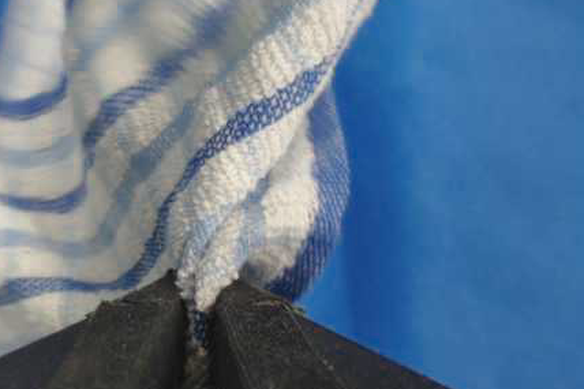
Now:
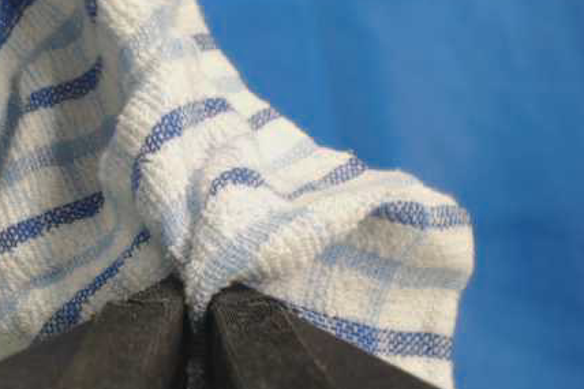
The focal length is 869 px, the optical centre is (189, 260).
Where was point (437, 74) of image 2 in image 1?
out of view
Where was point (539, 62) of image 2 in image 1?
out of view
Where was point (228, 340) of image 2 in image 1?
on the gripper
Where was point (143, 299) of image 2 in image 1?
moved
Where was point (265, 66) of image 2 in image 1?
out of view
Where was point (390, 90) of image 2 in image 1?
out of view
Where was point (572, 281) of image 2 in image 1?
out of view
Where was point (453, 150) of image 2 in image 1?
out of view
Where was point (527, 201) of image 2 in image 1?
out of view
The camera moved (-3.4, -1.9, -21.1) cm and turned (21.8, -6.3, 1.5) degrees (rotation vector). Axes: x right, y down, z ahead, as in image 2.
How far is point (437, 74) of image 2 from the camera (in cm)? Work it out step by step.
Same point in image 1: out of view, so can't triangulate
Depth by eye ~ 58.3 cm
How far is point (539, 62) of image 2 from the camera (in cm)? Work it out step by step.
Same point in image 1: out of view, so can't triangulate
Depth by eye ~ 58.0 cm
